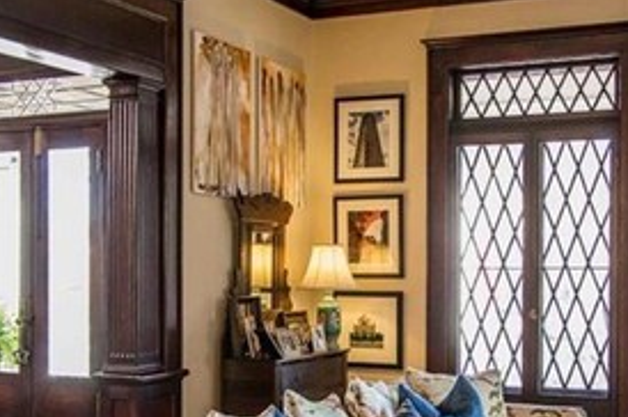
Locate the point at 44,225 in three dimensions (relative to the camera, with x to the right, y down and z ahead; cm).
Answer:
(-202, 14, 751)

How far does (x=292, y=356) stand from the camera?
20.2ft

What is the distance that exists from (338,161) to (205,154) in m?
1.39

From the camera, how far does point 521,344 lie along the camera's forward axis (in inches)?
260

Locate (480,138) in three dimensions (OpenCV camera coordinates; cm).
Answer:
(115, -48, 685)

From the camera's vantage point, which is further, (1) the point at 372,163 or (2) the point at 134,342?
(1) the point at 372,163

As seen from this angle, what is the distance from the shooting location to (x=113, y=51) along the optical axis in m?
5.38

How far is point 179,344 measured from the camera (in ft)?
19.3

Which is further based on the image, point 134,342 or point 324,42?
point 324,42

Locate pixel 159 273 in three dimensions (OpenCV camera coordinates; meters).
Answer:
(-0.89, 0.38, 5.72)

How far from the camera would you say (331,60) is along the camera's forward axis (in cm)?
731

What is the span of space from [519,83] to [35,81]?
11.8 ft

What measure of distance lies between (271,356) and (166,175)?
1.29 m

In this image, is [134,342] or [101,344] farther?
[101,344]

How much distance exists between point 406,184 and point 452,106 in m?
0.63

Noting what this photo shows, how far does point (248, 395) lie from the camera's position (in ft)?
20.1

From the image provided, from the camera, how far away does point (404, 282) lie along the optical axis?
6954 millimetres

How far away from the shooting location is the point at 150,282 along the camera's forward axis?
567cm

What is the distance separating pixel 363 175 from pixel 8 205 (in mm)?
2760

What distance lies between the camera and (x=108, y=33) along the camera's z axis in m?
5.35

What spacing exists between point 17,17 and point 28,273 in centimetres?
322
